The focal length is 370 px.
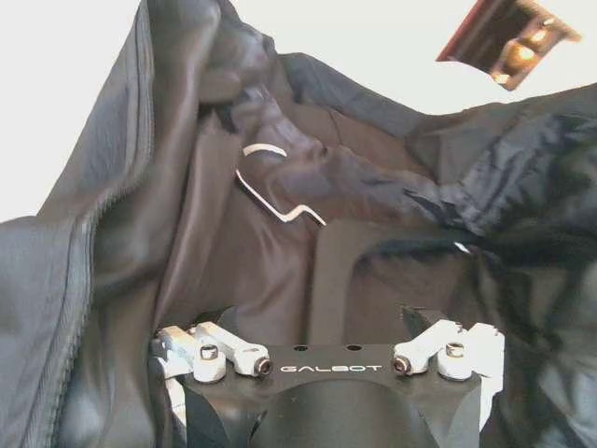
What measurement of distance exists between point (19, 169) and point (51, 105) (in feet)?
0.26

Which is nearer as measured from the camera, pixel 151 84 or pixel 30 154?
pixel 151 84

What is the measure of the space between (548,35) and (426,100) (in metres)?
2.00

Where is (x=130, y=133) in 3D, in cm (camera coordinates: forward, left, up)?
(17.6, 8.2, 4.6)

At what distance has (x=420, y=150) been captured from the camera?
46.5 centimetres

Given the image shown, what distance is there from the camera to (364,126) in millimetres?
472

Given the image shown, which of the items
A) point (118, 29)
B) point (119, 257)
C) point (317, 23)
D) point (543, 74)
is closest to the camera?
point (119, 257)

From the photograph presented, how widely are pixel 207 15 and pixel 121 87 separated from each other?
88 mm

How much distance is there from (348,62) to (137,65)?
706mm

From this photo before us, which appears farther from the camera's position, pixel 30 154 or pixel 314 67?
pixel 314 67

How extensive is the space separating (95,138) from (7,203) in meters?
0.07

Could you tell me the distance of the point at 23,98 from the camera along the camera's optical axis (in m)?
0.27

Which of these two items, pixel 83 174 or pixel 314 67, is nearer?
pixel 83 174

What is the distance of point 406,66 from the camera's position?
1180mm

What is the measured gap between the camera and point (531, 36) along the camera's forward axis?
2.27 m

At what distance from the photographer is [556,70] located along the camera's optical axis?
7.373 feet

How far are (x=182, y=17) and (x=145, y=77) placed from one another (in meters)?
0.07

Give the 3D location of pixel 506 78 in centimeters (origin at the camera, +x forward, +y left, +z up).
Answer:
(243.1, -138.0, 100.3)

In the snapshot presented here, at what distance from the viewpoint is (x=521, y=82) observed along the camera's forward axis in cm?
240.7

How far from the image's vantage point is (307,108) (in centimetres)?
43.4

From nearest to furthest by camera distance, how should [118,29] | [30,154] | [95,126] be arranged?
1. [95,126]
2. [30,154]
3. [118,29]

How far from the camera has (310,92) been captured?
45.8 centimetres

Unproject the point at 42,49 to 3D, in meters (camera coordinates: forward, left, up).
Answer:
(0.326, 0.231, 0.161)
